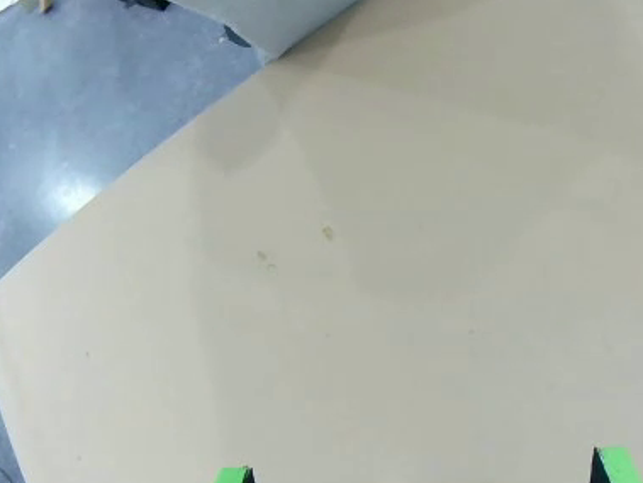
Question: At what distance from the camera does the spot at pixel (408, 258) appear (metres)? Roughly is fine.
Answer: 0.45

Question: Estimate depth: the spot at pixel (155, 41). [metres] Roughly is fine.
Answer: 1.83

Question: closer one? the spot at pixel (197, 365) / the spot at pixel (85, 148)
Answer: spot at pixel (197, 365)

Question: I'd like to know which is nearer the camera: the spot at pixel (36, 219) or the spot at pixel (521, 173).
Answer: spot at pixel (521, 173)

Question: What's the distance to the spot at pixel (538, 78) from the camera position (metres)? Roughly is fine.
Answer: 0.47

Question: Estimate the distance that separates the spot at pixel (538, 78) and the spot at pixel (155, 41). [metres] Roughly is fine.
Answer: 1.61

